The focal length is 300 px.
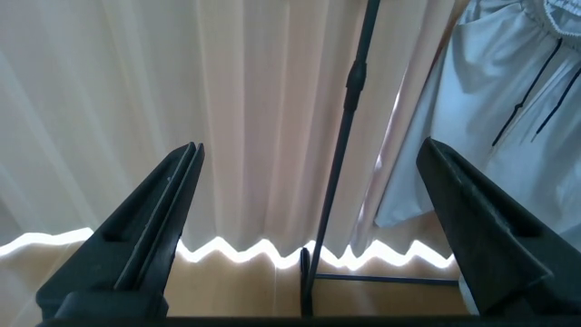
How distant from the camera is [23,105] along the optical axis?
2.680 feet

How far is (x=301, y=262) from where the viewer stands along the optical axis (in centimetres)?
112.3

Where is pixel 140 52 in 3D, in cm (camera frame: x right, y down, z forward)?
(-33.9, -26.0, 69.2)

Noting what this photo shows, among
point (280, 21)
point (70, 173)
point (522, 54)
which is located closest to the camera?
point (522, 54)

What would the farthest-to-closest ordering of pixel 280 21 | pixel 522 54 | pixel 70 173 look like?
1. pixel 70 173
2. pixel 280 21
3. pixel 522 54

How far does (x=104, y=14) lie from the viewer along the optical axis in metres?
0.657

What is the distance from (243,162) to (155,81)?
1.029 feet

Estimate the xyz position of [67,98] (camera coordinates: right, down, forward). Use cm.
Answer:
(-58.7, -17.6, 79.7)

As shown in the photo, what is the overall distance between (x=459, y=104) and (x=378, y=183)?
1.091 feet

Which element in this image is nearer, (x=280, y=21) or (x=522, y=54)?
(x=522, y=54)

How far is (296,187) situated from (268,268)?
0.375m

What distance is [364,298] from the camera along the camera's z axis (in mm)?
1060

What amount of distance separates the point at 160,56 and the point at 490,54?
71.7 cm

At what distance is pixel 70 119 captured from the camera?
84.0 cm

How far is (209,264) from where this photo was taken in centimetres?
113.4

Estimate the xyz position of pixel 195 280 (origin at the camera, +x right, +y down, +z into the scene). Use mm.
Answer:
(-330, 423, 1085)

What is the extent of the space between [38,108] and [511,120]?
1.173 metres

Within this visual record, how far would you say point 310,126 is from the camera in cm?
80.7

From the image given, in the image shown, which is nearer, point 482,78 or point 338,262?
point 482,78

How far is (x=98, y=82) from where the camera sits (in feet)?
2.498

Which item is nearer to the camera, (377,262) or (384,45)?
(384,45)

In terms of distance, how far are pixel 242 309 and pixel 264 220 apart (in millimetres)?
313

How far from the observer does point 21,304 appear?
102.7 cm
